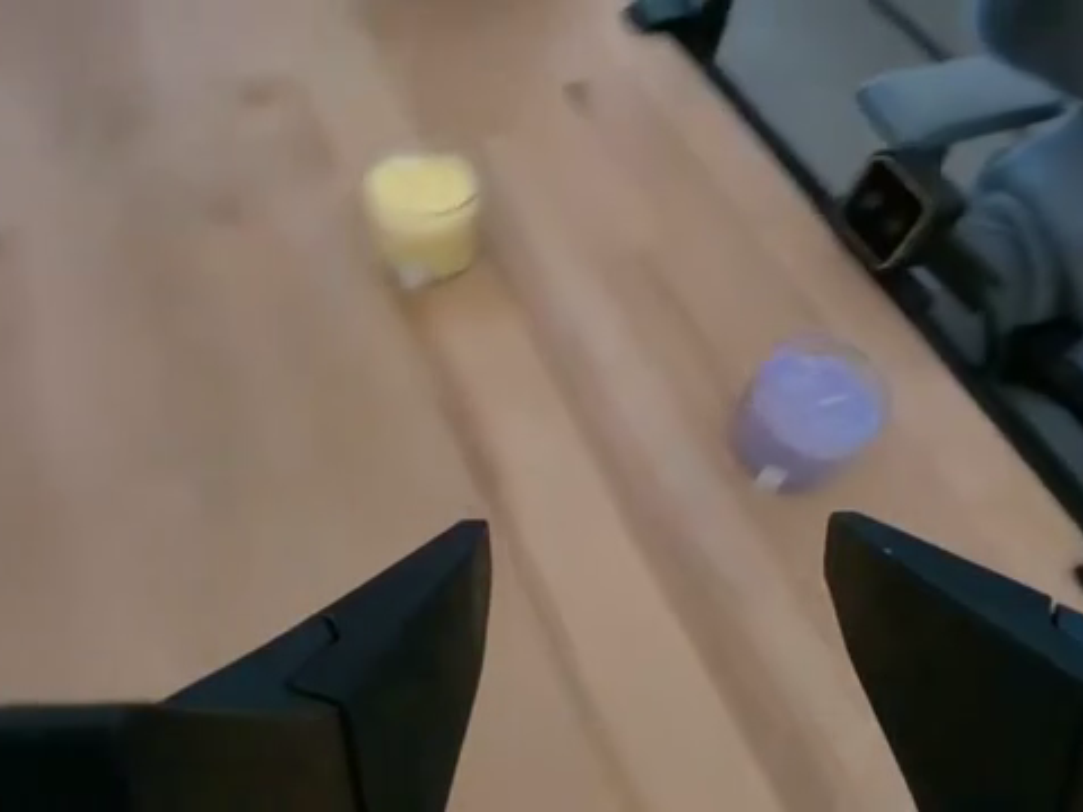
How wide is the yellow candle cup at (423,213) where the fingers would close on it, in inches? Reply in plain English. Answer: Somewhere near 1.8 inches.
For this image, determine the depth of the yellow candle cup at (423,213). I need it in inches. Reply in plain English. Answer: It's about 11.8 inches away.
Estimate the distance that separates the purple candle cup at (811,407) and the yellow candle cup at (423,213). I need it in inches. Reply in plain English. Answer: It comes to 6.8 inches.
